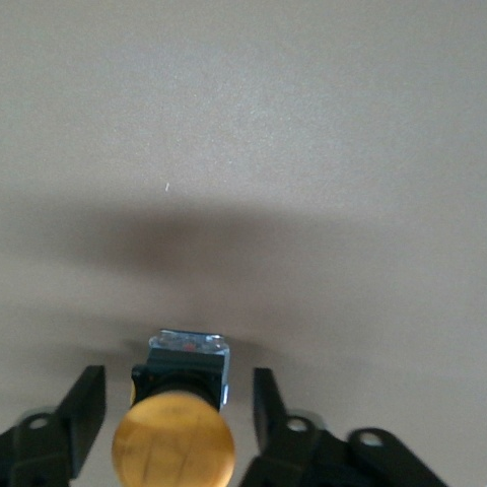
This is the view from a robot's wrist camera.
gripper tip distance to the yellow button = 4.1 cm
